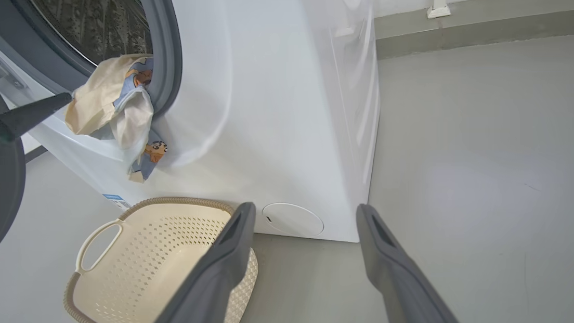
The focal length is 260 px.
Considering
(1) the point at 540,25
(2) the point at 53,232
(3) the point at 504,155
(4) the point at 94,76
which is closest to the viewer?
(4) the point at 94,76

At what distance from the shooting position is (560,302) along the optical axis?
284 mm

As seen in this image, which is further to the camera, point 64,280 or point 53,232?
point 53,232

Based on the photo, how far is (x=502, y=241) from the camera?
360 mm

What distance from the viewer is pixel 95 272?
1.441 ft

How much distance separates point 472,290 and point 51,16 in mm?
736

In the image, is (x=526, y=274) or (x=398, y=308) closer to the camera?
(x=398, y=308)

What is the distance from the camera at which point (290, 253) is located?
0.467 m

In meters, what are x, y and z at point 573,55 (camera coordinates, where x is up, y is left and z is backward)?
(0.274, -0.734, -0.601)

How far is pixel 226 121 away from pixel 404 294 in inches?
10.28

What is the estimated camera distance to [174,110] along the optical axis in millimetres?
335

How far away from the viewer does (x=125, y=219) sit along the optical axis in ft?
1.605

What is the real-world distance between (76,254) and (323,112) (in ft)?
2.564

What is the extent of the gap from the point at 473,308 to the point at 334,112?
31.6cm

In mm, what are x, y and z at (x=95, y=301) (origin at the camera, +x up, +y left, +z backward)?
(-233, 318, -422)

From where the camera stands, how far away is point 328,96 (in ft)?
0.796

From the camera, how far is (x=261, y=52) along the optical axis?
218mm

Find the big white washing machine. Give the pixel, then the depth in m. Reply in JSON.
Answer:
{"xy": [277, 112], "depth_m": 0.259}
